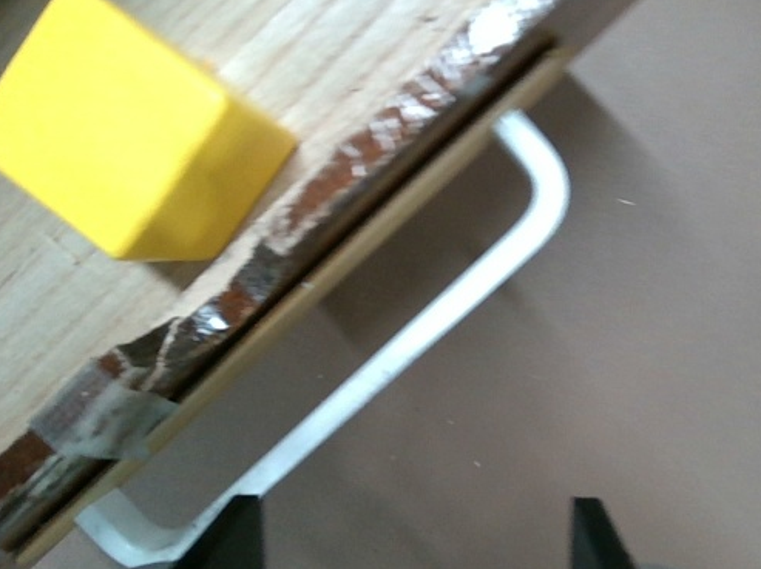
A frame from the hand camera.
Would shifting the yellow block at column 127, row 131 a little to the right in the picture bring it closer to the handle there?
Yes.
Would turning the camera right swing it toward or away from the yellow block at column 127, row 131?
Away from.
If the screen darkens row by row starting at the top, which of the handle or the yellow block at column 127, row 131 goes dark first?
The yellow block.
